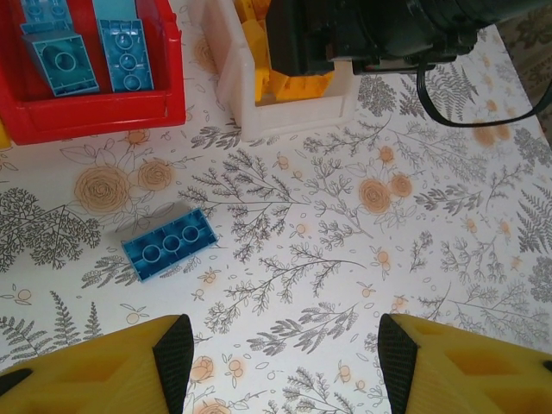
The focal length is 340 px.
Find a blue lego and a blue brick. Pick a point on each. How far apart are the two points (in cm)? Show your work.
Blue lego: pixel (58, 53), depth ~ 23.4 cm
Blue brick: pixel (158, 250), depth ~ 25.0 cm
Offset in the image plane ~ 15.5 cm
Depth offset = 25.0 - 23.4 = 1.6 cm
Straight-line distance = sqrt(offset in the image plane**2 + depth offset**2) = sqrt(15.5**2 + 1.6**2) = 15.6 cm
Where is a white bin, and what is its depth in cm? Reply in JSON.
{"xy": [271, 120], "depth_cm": 29.4}
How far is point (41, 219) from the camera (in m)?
0.247
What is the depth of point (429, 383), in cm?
6.3
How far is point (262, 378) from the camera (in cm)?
27.2
